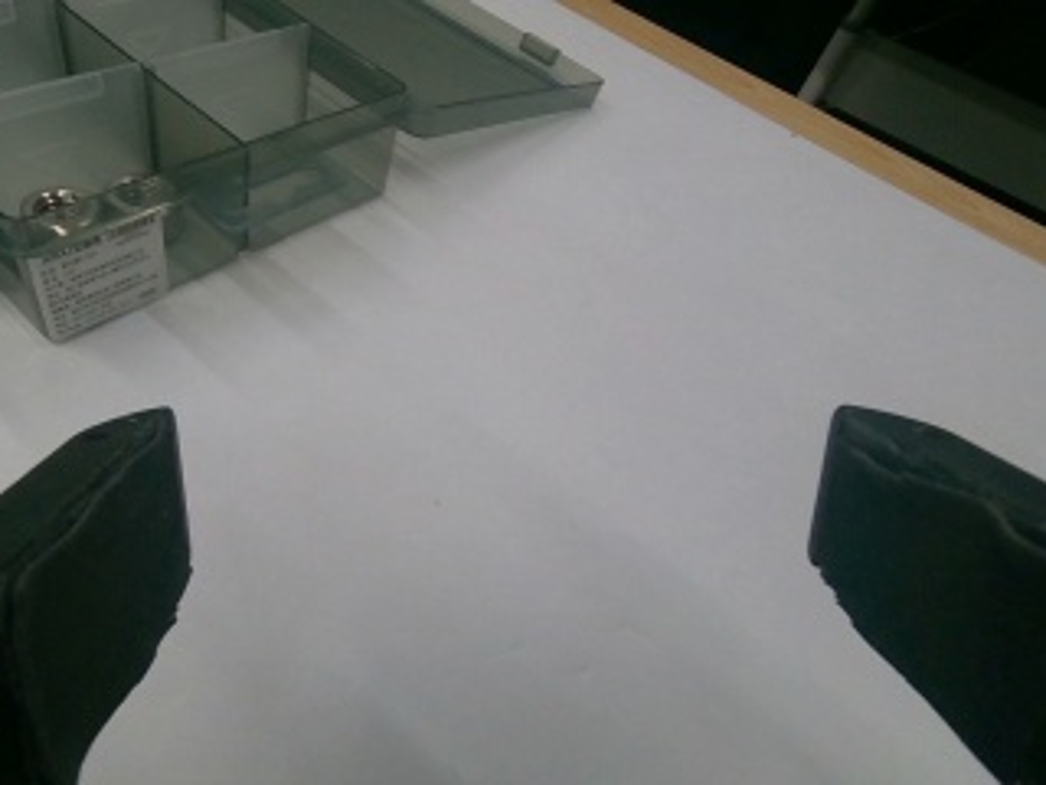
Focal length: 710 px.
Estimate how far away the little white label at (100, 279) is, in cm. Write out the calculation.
Physical span ≈ 3.4 cm
Edge pixels: (39, 302), (165, 255)
Span in the image = sqrt((165 - 39)^2 + (302 - 255)^2) = 134 px
Distance from the camera = focal length * physical span / span in the image = 710 * 3.4 / 134 = 18.0 cm
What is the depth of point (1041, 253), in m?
0.338
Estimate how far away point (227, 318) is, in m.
0.204
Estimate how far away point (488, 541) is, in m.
0.175
